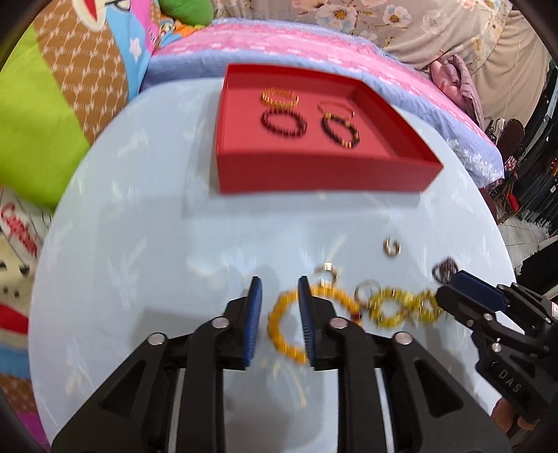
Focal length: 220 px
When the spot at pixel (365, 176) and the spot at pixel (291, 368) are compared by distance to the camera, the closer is the spot at pixel (291, 368).
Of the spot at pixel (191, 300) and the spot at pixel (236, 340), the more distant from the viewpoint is the spot at pixel (191, 300).
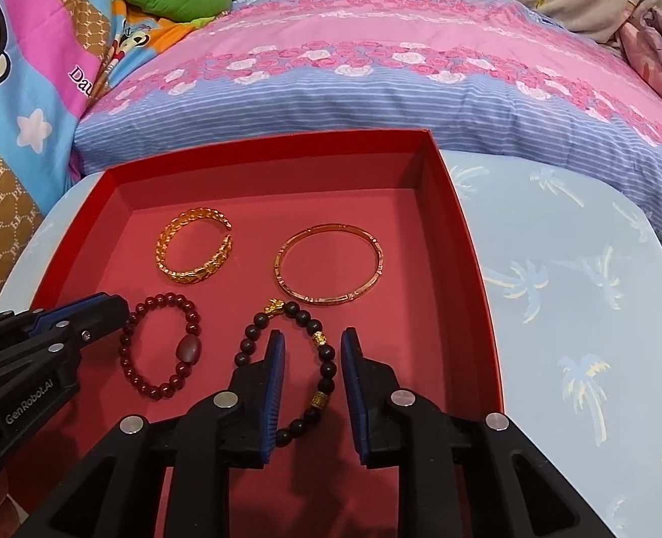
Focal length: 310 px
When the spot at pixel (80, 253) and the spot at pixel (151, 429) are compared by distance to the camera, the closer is the spot at pixel (151, 429).
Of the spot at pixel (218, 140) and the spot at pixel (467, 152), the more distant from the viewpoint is the spot at pixel (218, 140).
